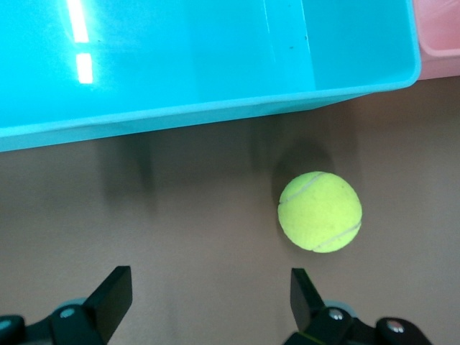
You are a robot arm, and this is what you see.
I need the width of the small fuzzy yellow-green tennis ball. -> 6.6 cm
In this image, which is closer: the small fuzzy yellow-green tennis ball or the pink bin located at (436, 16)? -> The small fuzzy yellow-green tennis ball
